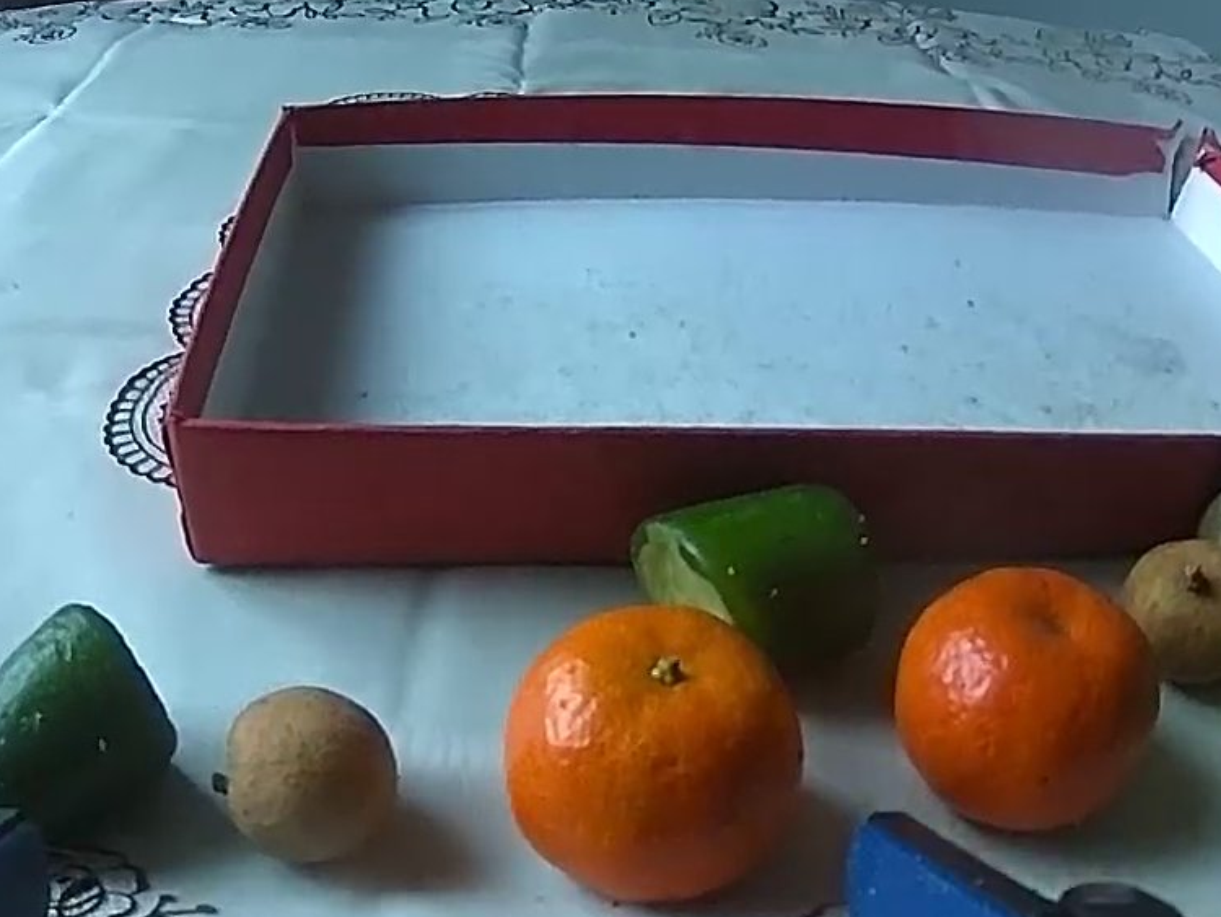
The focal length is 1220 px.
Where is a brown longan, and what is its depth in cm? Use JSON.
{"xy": [311, 774], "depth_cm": 16.8}
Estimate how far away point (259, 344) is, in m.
0.29
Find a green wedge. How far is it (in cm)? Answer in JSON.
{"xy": [59, 717], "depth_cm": 17.2}
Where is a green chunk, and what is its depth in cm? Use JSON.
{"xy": [759, 570], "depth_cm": 19.1}
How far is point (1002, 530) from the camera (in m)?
0.22
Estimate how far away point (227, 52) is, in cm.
53.0
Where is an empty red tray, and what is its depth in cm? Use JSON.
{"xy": [811, 331], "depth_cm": 30.4}
